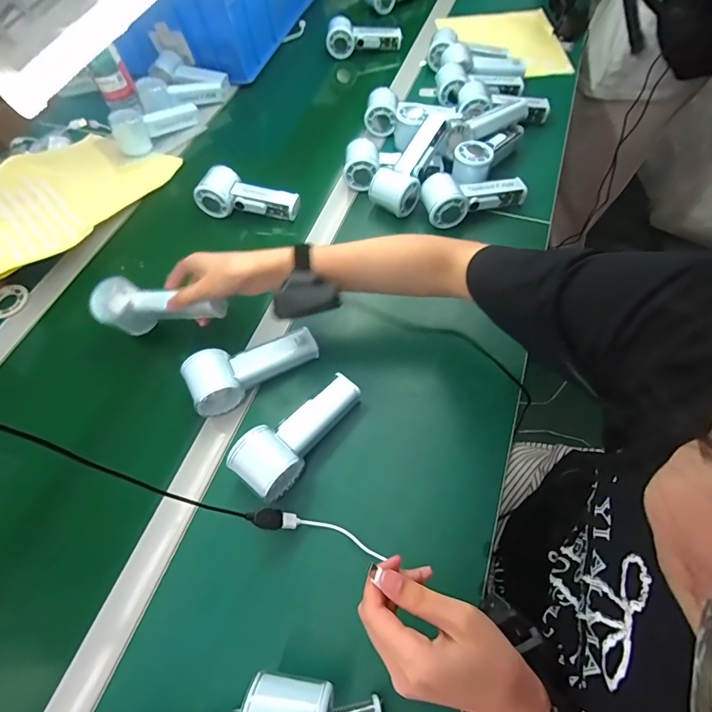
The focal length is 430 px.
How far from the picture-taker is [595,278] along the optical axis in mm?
298

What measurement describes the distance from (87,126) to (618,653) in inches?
43.59

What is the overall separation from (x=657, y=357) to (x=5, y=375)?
879 millimetres

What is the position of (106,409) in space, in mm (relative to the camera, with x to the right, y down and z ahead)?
(-461, 99, 803)

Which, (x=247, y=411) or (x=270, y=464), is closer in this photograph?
(x=270, y=464)

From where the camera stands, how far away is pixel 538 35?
868mm

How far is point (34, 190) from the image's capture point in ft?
2.292

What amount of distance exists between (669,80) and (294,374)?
93.3cm

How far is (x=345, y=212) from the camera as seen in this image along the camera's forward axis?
71.5 centimetres

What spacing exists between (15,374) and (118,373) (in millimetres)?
149

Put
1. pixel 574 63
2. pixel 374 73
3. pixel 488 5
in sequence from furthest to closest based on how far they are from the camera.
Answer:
pixel 488 5 → pixel 374 73 → pixel 574 63

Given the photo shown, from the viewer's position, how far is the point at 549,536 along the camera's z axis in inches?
19.50

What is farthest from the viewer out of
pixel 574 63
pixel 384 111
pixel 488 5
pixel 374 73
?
pixel 488 5

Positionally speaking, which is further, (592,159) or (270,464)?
(592,159)

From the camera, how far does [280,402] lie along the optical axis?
51.4cm

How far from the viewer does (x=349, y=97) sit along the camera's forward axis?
1060mm

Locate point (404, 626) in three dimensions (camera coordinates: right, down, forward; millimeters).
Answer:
(31, 169, 270)

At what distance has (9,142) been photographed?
0.853m

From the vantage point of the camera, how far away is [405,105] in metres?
0.713

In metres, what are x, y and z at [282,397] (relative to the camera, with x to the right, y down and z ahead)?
(-0.088, 0.050, 0.517)

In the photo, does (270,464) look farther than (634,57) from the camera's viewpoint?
No

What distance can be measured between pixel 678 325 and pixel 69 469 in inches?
32.94

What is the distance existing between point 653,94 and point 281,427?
97.4cm
